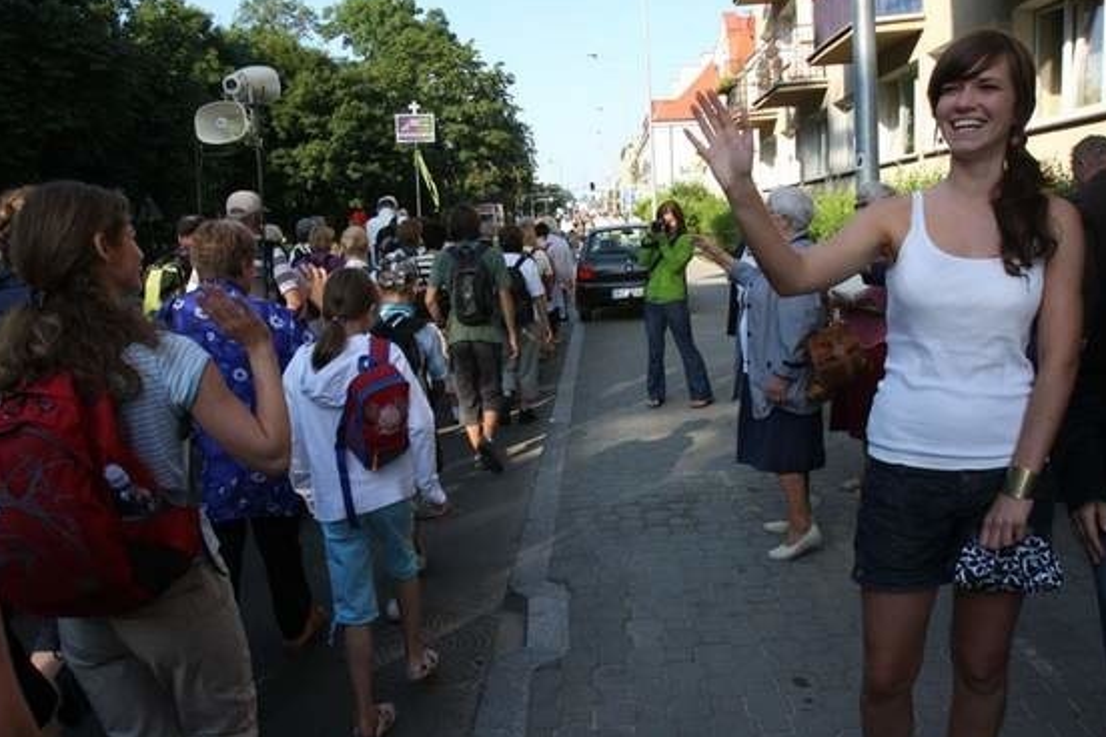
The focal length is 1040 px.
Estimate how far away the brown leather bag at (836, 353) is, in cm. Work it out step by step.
Edges: (831, 316), (831, 398)
Actual span ≈ 35.2 cm
Span in the image = 398 - 316 = 82 px
Distance = focal length · actual span / span in the image = 1040 · 35.2 / 82 = 446.4 cm
